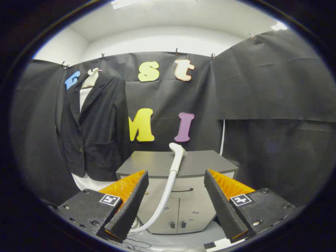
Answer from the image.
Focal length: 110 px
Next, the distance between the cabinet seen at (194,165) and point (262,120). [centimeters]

56.4

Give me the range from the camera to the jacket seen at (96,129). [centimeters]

46.4

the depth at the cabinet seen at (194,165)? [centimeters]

49.1

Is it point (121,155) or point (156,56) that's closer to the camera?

point (121,155)

